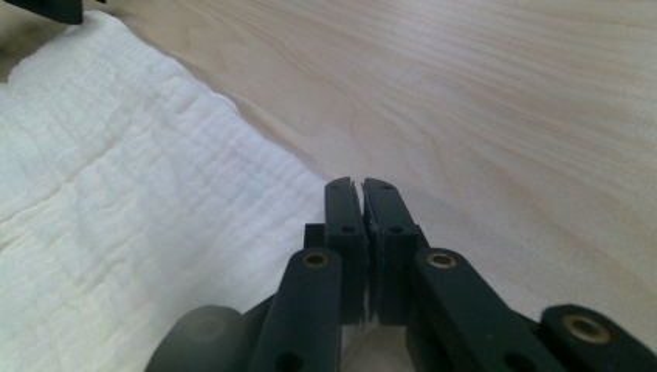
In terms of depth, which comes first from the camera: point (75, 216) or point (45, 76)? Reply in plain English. Point (75, 216) is in front.
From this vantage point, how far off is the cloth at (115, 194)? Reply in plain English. 14.0 cm or so.
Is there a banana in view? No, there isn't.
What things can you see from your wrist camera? I can see a white cloth on a light wood-grain surface, my black gripper, and part of a dark object at the top left.
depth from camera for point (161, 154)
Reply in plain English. 14.8 cm.
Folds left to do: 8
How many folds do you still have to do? I have 8 folds left to do.
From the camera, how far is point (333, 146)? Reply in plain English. 13.4 cm, roughly.
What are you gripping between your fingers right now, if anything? Nothing that I can see.
